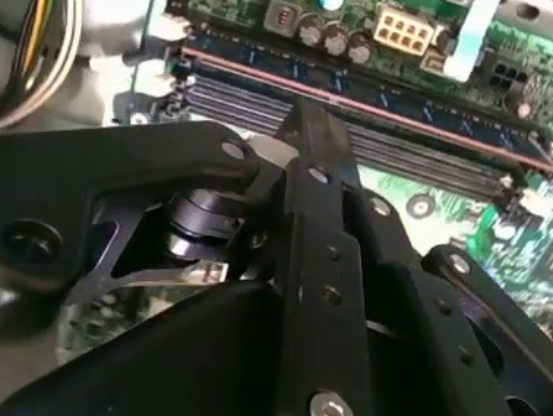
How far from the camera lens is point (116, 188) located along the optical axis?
0.086m

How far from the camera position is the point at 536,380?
96 millimetres

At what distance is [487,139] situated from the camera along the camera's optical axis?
190 millimetres

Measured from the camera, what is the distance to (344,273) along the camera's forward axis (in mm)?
90

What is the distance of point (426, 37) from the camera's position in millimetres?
190

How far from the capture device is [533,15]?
0.677 feet

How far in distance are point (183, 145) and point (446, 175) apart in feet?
0.479

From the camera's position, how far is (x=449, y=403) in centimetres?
7.4

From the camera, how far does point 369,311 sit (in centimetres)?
10.2

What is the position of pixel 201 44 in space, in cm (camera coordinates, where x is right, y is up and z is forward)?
(-2.4, 5.2, 18.0)

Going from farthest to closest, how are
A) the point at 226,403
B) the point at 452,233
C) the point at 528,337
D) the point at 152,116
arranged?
the point at 452,233, the point at 152,116, the point at 528,337, the point at 226,403

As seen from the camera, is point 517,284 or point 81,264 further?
point 517,284

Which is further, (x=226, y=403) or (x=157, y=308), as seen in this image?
(x=157, y=308)

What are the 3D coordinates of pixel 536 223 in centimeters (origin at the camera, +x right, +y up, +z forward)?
(10.1, -0.6, 22.2)

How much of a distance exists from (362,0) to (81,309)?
0.611 feet

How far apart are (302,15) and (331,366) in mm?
152

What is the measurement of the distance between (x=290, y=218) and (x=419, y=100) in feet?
0.390

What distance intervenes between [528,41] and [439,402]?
167 millimetres

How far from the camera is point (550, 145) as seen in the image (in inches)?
8.19

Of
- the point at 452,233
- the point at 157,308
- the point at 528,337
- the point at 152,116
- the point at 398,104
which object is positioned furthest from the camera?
the point at 157,308

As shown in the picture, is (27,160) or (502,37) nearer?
(27,160)

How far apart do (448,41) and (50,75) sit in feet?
0.456

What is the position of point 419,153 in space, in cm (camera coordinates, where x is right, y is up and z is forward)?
(5.5, 2.1, 22.0)
